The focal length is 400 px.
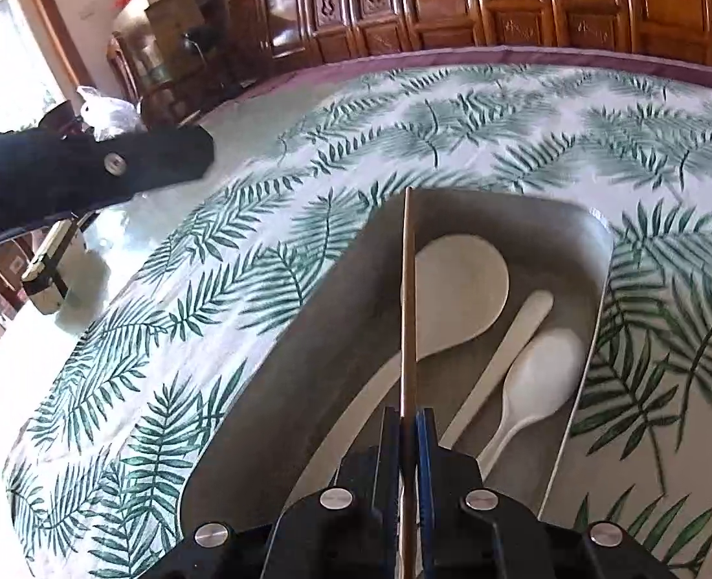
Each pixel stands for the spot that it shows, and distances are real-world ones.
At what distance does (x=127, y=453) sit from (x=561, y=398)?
10.54 inches

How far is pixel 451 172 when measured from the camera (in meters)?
0.319

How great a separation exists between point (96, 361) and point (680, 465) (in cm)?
43.9

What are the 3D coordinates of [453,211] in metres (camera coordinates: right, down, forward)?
(0.052, -0.043, 0.210)

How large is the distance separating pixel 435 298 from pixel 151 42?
76.94 inches

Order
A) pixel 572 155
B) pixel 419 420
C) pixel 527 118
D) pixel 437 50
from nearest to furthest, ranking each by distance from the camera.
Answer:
1. pixel 419 420
2. pixel 572 155
3. pixel 527 118
4. pixel 437 50

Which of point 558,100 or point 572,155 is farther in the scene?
point 558,100

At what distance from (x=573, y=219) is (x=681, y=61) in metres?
1.028

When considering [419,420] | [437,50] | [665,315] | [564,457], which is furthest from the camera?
[437,50]

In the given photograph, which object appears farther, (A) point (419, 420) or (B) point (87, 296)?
(B) point (87, 296)

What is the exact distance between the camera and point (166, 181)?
10.9 centimetres

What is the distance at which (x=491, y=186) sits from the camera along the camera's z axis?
0.942ft

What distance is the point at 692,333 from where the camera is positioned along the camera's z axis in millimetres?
151

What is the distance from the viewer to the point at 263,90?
138.2 cm

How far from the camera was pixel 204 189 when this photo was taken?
0.495 m

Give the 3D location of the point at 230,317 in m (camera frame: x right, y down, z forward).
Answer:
(-0.092, 0.019, 0.283)

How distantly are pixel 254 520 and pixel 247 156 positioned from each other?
0.477 m

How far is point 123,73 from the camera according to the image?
1500 mm

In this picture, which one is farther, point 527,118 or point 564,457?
point 527,118

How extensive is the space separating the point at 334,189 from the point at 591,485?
1.023 feet

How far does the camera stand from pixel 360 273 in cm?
20.1

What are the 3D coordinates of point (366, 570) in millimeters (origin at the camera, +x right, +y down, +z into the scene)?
(0, 52, 61)

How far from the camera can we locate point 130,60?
4.660ft
